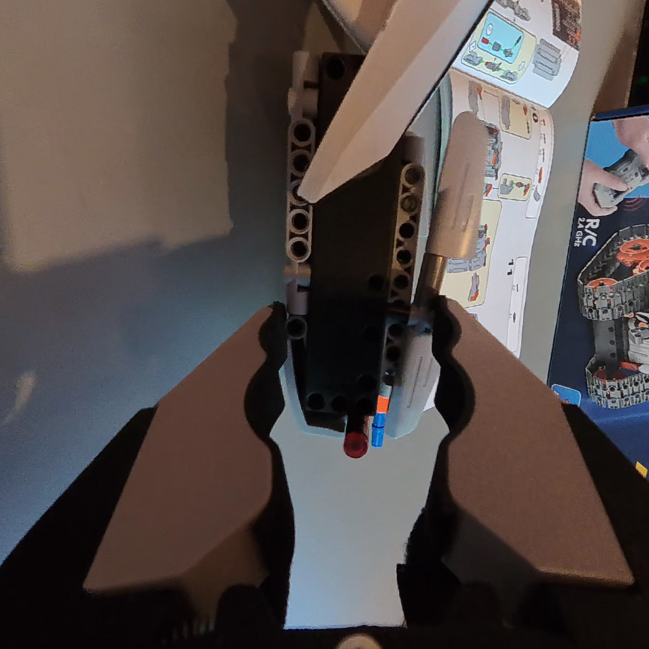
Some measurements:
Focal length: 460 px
- What's the z-distance of the spot at (56, 249) from the camera? Answer in a sentence.
- The z-distance from the camera to the spot at (56, 249) is 5.4 in.
- At what distance from the camera does the assembly at (346, 330) appear? Answer in a sentence.
- The range from the camera to the assembly at (346, 330) is 5.6 in.
- Tell me the distance from the viewpoint to the spot at (417, 6). Answer in a sentence.
- The spot at (417, 6) has a depth from the camera of 4.0 in.
- Estimate, in the real 3D scene, the distance from the spot at (417, 6) to the assembly at (346, 330). Answer in a sentence.
- From the spot at (417, 6) to the assembly at (346, 330) it is 3.3 in.
